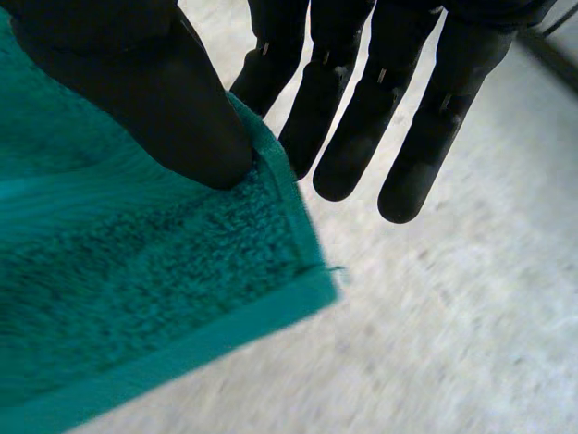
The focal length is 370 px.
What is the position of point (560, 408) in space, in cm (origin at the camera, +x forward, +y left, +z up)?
(63.5, -47.2, -33.3)

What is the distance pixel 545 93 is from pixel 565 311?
680mm

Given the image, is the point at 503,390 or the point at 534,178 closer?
the point at 503,390

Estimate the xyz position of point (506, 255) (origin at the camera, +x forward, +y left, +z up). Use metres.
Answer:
(0.741, -0.443, -0.079)

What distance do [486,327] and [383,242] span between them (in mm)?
241

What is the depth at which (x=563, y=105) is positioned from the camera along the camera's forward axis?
3.543 feet

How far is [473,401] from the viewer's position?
22.97 inches

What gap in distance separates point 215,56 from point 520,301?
0.75 metres

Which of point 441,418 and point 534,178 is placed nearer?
point 441,418

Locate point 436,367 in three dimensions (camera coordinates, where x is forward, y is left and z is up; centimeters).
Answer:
(58.5, -23.7, -24.2)

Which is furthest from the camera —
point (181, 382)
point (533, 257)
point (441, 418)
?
point (533, 257)

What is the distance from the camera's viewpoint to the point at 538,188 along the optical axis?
2.847ft

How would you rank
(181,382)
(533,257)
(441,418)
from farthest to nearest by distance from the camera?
(533,257)
(441,418)
(181,382)

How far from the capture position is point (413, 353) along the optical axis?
22.89 inches

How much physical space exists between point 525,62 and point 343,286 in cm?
100.8

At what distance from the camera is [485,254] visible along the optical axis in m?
0.72

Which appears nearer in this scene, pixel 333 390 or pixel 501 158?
pixel 333 390

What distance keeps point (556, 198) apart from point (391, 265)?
0.54m

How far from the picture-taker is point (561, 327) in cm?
71.5

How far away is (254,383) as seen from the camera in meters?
0.48

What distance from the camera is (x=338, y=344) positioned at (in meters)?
0.54

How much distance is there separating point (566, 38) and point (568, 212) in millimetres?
584

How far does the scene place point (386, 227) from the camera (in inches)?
26.11
